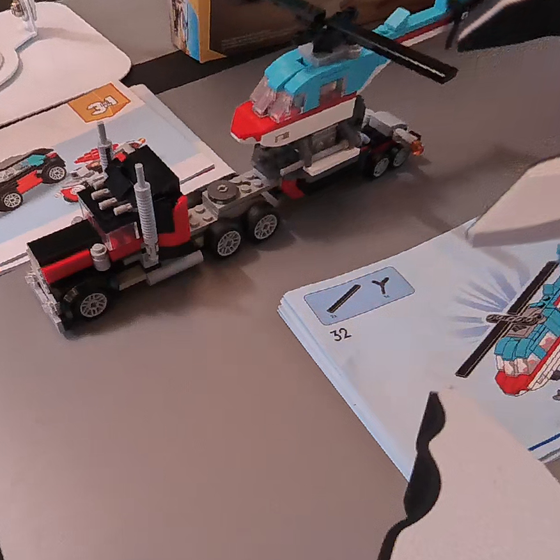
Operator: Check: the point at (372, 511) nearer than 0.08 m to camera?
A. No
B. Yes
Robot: A. No
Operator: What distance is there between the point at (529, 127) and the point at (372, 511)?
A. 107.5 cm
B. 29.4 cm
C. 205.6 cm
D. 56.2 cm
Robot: B. 29.4 cm
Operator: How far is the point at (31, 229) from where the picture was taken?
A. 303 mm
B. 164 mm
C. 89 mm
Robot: A. 303 mm
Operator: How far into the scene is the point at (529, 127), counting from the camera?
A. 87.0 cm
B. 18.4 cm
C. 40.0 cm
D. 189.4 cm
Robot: C. 40.0 cm
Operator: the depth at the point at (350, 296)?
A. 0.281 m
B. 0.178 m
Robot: A. 0.281 m
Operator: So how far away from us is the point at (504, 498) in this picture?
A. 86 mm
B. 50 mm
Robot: A. 86 mm
